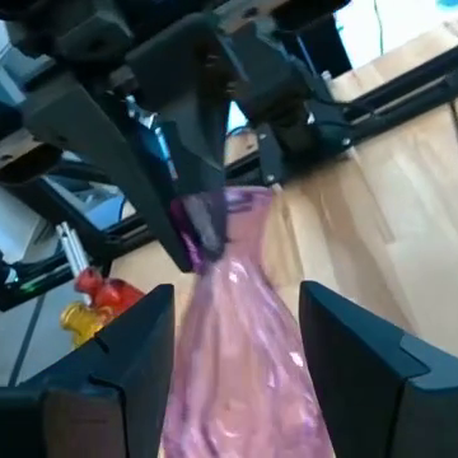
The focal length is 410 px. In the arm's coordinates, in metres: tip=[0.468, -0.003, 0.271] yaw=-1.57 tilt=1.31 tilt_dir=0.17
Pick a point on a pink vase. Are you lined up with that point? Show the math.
Pink vase: pixel (243, 412)
Going straight down, the gripper lands at: (299, 368)
Error right in the image ≈ -0.022 m
Error up in the image ≈ -0.007 m
Image right, in the arm's axes = (cos(yaw), sin(yaw)) = (cos(-1.57), sin(-1.57)) = (0.001, -1.000)
Image up, in the arm's axes = (-sin(yaw), cos(yaw)) = (1.000, 0.001)
Move = error right × image right + error up × image up = -0.022 × (0.001, -1.000) + (-0.007) × (1.000, 0.001) = (-0.007, 0.022) m
Goal = tip + move = (0.468, -0.003) + (-0.007, 0.022) = (0.461, 0.019) m
Length of the move = √((-0.007)² + 0.022²) = 0.023 m
Lined up (within 0.02 m)? 0.023 ≥ 0.02, so no
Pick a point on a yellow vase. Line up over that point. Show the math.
Yellow vase: pixel (82, 322)
Going straight down, the gripper lands at: (299, 368)
Error right in the image ≈ -0.257 m
Error up in the image ≈ 0.205 m
Image right, in the arm's axes = (cos(yaw), sin(yaw)) = (cos(-1.57), sin(-1.57)) = (0.001, -1.000)
Image up, in the arm's axes = (-sin(yaw), cos(yaw)) = (1.000, 0.001)
Move = error right × image right + error up × image up = -0.257 × (0.001, -1.000) + 0.205 × (1.000, 0.001) = (0.205, 0.257) m
Goal = tip + move = (0.468, -0.003) + (0.205, 0.257) = (0.673, 0.254) m
Length of the move = √(0.205² + 0.257²) = 0.329 m
Lined up to begin with (within 0.02 m)? 0.329 ≥ 0.02, so no
